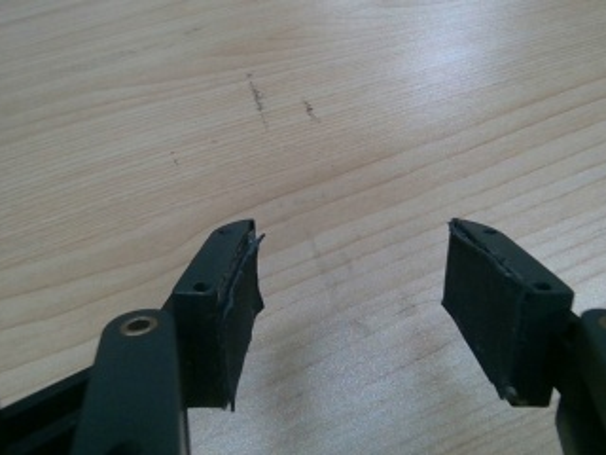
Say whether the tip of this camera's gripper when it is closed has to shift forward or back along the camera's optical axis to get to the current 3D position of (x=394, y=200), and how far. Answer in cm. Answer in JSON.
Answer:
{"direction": "forward", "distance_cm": 4.2}

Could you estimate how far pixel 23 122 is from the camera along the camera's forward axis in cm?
20.9

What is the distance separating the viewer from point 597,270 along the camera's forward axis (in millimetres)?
131

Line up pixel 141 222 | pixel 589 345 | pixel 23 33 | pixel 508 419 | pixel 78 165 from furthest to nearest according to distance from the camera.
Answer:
pixel 23 33 → pixel 78 165 → pixel 141 222 → pixel 508 419 → pixel 589 345

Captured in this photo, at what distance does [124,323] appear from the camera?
0.068m

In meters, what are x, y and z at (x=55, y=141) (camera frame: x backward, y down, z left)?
(-0.198, -0.041, 0.118)

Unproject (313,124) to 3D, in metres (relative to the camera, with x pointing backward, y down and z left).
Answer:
(-0.183, -0.046, -0.005)

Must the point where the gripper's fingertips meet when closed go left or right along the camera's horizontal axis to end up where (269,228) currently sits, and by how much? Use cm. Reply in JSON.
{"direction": "left", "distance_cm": 2.4}

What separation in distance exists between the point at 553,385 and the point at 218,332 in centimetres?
6.2

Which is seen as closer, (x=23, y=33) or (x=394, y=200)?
(x=394, y=200)

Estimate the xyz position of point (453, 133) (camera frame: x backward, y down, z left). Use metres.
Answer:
(-0.170, -0.039, -0.063)

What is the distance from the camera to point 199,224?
0.527ft

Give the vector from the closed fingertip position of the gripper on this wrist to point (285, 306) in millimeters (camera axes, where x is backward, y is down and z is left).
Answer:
(-24, 19, 18)

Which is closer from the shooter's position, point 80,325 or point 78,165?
point 80,325

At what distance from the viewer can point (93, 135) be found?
0.197 m

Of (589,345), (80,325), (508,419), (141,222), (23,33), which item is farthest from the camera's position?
(23,33)

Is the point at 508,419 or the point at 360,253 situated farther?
the point at 360,253

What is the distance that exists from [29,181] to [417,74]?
0.605 ft

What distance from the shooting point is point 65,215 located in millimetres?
172

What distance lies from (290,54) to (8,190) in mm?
148

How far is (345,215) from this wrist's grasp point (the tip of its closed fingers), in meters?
0.043

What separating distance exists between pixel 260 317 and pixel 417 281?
0.175 feet

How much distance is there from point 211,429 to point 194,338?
62 millimetres

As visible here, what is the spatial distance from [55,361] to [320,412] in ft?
0.294

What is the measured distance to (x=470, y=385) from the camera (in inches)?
4.59

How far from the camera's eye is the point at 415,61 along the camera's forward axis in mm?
198

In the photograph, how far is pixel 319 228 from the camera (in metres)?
0.152
